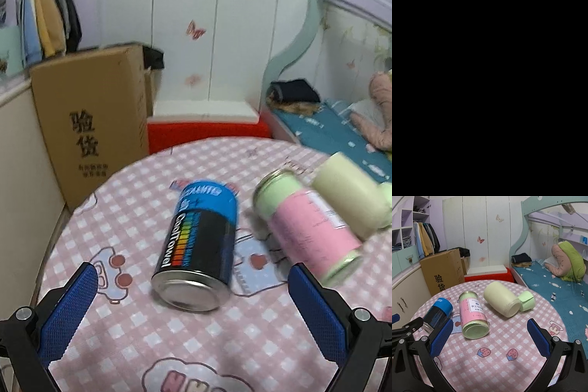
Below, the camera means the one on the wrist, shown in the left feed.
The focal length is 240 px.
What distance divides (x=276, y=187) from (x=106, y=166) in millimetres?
940

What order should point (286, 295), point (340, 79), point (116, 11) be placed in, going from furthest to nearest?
point (340, 79), point (116, 11), point (286, 295)

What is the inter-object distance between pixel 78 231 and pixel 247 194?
0.757 feet

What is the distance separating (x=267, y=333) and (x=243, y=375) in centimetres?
4.5

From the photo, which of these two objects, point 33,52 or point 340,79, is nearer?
point 33,52

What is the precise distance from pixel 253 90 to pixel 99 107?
114.3cm

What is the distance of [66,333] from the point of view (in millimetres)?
71

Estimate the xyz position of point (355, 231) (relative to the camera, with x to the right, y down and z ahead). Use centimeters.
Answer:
(20.3, 4.5, 25.0)

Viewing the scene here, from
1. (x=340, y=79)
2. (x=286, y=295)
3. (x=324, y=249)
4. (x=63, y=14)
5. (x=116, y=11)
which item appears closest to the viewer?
(x=324, y=249)

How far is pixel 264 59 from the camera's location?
1.401 meters

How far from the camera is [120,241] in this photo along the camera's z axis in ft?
0.848

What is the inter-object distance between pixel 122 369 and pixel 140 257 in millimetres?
122

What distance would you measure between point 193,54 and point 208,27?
216 mm

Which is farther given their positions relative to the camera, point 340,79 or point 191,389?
point 340,79

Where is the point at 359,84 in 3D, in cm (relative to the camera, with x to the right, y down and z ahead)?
(136.9, -93.8, 146.9)

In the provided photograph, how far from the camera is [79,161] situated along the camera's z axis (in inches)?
39.67

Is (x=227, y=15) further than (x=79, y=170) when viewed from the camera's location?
Yes

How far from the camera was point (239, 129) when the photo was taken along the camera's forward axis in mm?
1329

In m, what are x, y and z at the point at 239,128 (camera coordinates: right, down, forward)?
(0.249, -0.391, 1.322)

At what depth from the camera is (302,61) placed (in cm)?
139.3

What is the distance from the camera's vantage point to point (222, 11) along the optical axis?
116.8 cm

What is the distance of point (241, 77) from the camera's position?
1489 millimetres

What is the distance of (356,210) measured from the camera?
0.241 meters
